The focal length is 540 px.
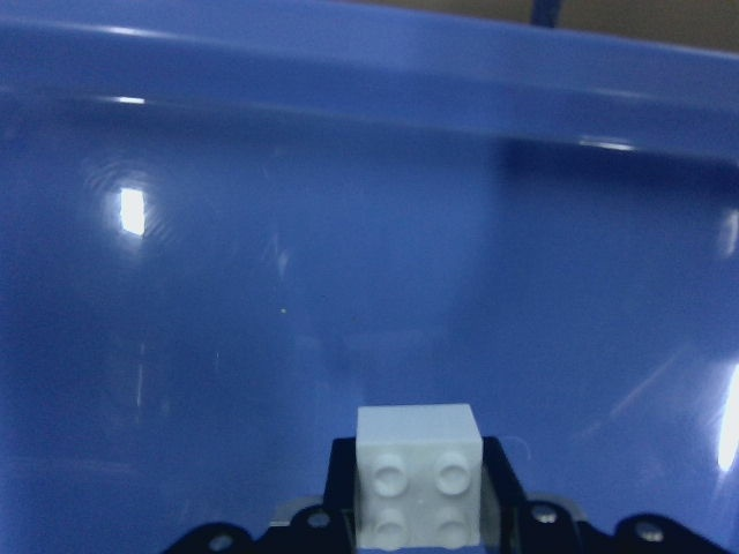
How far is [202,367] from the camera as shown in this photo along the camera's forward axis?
6.84 inches

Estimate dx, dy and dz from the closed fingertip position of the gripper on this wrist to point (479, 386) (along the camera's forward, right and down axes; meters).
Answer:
(0.024, 0.024, -0.021)

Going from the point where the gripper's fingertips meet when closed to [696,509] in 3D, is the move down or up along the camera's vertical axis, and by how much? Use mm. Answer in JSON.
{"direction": "down", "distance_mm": 31}

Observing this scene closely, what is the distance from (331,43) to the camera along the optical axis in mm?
133

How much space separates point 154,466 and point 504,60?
16.6 centimetres

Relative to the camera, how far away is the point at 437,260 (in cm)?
17.4

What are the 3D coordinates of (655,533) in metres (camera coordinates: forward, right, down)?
(0.102, 0.054, 0.049)

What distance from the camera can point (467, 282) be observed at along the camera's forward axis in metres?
0.176

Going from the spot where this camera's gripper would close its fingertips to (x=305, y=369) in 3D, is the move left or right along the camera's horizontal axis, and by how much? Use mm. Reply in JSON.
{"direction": "left", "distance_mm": 35}

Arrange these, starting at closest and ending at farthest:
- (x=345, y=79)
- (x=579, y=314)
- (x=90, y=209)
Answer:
(x=345, y=79) < (x=90, y=209) < (x=579, y=314)

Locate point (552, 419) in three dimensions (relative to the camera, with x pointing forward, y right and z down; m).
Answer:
(0.189, 0.064, 0.050)

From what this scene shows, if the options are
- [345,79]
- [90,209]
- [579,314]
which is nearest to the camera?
[345,79]

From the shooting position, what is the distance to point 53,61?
0.135 meters

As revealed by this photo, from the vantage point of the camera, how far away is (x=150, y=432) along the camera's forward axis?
177 mm

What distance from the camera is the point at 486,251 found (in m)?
0.175

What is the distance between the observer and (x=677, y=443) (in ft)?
0.645

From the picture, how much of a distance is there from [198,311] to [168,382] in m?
0.026

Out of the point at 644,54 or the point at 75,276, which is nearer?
the point at 644,54

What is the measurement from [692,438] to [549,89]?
0.461 ft

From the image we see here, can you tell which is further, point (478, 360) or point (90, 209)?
point (478, 360)

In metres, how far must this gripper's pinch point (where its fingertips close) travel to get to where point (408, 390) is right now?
0.029

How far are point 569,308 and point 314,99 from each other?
10.7 cm

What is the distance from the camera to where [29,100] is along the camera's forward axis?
0.151 metres

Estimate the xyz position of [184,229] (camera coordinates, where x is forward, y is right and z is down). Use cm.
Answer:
(16.4, -5.8, -1.5)

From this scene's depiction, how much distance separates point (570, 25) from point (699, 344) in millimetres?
117

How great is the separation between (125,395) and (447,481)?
10.7 centimetres

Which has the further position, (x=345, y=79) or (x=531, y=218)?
(x=531, y=218)
